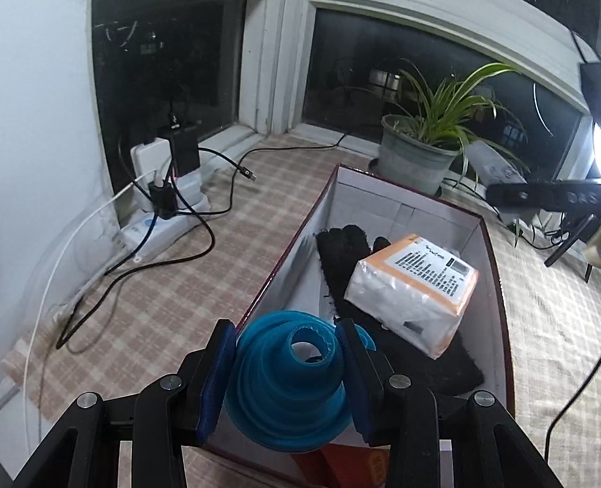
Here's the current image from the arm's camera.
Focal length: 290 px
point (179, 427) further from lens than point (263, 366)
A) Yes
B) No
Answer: B) No
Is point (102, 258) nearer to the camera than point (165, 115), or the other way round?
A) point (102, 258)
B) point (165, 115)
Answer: A) point (102, 258)
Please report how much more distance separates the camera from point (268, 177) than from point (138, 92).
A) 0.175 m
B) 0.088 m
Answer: A) 0.175 m
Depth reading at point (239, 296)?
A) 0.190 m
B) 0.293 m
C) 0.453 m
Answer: B) 0.293 m
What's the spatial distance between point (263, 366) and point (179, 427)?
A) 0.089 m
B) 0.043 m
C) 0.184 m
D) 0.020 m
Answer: B) 0.043 m
